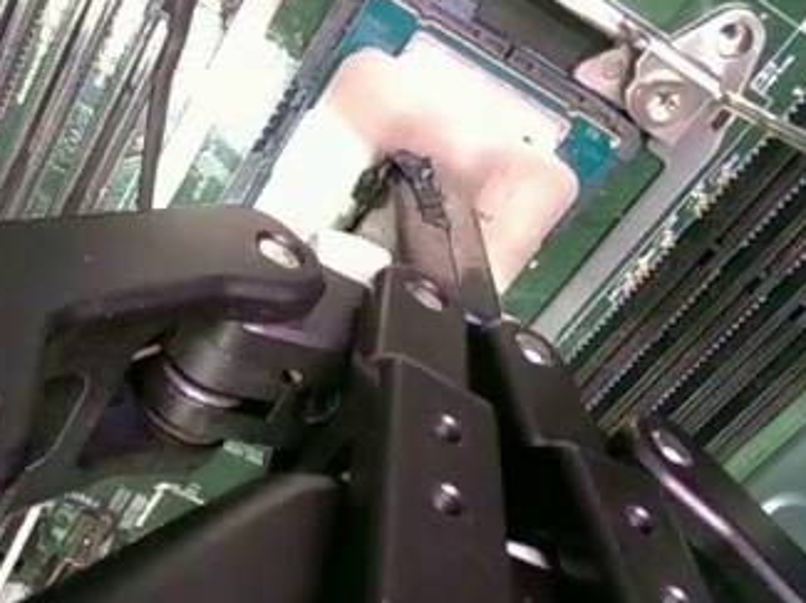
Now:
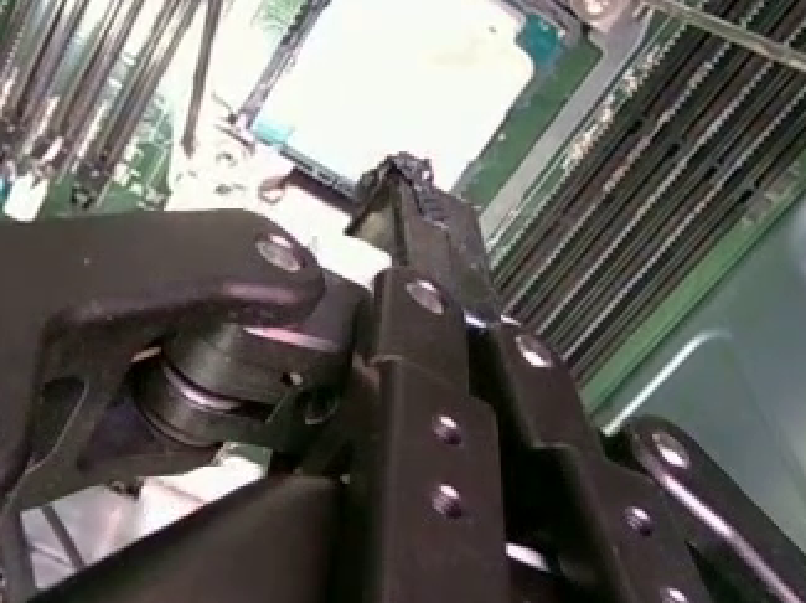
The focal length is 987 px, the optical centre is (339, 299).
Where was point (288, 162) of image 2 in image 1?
hidden
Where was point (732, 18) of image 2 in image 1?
out of view
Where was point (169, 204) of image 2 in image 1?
hidden
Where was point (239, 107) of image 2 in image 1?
hidden
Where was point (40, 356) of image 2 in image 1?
on the gripper
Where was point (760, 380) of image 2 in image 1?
out of view
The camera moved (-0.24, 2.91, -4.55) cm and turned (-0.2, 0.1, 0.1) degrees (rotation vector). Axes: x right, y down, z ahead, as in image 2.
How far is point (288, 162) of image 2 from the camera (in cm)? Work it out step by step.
Match in image 1: hidden, so can't triangulate
Depth by eye ~ 21.7 cm
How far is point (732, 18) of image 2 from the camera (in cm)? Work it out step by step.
Match in image 1: out of view, so can't triangulate
Depth by eye ~ 19.8 cm
